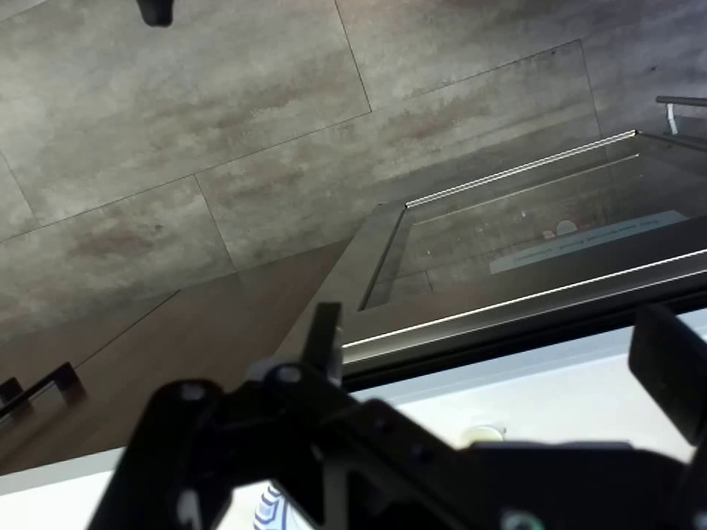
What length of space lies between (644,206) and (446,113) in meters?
0.644

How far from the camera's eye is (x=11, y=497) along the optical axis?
0.571 metres

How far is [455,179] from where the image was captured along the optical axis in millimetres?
1214

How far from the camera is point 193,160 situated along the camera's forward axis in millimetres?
1306

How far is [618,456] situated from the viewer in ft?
0.299

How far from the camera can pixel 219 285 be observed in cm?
125.5

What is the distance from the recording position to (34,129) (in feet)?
4.422

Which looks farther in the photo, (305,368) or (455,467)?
(305,368)

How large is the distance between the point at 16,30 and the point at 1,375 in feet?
2.550

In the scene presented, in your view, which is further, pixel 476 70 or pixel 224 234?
pixel 224 234

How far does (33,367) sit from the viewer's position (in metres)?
1.057

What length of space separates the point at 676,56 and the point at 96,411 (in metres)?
1.214

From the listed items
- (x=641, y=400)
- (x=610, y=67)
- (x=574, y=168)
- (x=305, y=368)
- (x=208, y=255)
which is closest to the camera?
(x=305, y=368)

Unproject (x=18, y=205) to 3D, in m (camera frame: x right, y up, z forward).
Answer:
(-0.844, 0.150, 1.421)

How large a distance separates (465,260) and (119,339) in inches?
29.24

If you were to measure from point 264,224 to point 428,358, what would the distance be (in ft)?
2.994

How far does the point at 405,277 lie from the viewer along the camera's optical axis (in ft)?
2.152

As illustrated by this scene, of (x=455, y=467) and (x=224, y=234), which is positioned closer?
(x=455, y=467)

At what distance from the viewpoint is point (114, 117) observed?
130.5cm

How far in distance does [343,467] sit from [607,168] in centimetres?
86.2

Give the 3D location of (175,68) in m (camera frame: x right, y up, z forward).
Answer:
(-0.399, 0.445, 1.246)

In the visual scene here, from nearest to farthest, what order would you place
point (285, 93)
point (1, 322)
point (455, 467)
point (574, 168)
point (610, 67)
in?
point (455, 467) < point (574, 168) < point (610, 67) < point (285, 93) < point (1, 322)

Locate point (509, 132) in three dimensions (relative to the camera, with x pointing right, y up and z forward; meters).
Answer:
(0.342, 0.290, 1.167)
